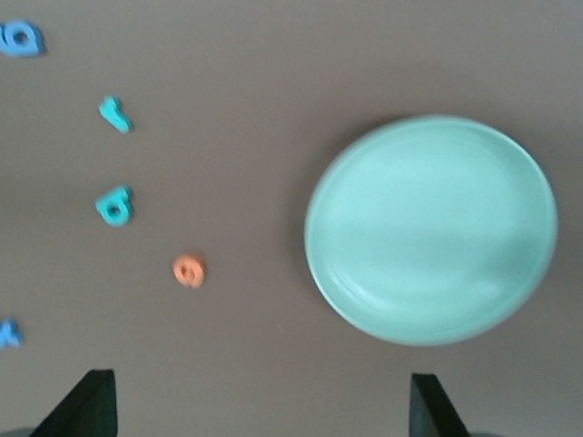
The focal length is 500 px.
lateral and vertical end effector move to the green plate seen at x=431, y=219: Right: 4.8 in, up: 0.6 in
